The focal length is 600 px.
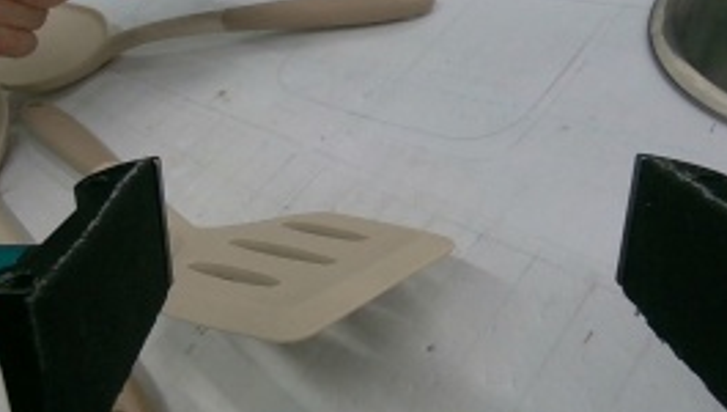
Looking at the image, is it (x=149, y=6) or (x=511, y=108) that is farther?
(x=149, y=6)

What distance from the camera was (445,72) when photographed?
0.875ft

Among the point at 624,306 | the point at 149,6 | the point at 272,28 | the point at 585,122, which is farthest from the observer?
the point at 149,6

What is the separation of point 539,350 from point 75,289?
0.137 meters

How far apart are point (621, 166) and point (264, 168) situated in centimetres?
14.3

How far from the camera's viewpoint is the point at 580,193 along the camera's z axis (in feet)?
0.663

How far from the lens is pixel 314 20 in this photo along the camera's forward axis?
0.321 metres

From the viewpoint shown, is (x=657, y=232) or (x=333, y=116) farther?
(x=333, y=116)

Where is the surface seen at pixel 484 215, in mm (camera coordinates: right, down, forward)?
(41, 3, 209)

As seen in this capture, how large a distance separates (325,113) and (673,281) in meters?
0.203

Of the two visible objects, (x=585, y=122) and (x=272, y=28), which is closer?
(x=585, y=122)

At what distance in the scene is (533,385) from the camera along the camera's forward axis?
16.7cm

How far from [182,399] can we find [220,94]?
6.80 inches

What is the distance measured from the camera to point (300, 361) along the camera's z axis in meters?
0.194

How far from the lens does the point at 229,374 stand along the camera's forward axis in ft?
0.652

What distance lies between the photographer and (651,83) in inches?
8.80

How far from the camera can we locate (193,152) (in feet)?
0.949

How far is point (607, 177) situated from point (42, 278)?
183 millimetres

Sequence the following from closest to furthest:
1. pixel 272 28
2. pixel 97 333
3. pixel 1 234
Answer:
pixel 97 333, pixel 1 234, pixel 272 28

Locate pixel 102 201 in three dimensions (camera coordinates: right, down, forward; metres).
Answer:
(-0.034, -0.001, 0.076)

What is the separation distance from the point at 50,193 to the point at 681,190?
0.306 meters

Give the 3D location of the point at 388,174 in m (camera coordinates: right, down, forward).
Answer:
(0.009, -0.013, 0.237)

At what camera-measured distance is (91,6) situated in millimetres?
473
